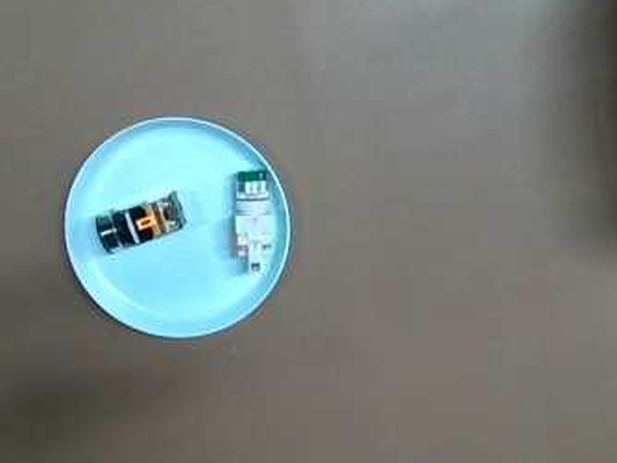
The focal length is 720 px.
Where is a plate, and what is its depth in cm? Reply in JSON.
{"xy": [183, 283], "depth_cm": 61.3}
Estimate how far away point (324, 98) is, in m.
0.587
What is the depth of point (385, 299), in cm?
62.0
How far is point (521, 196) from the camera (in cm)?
60.4
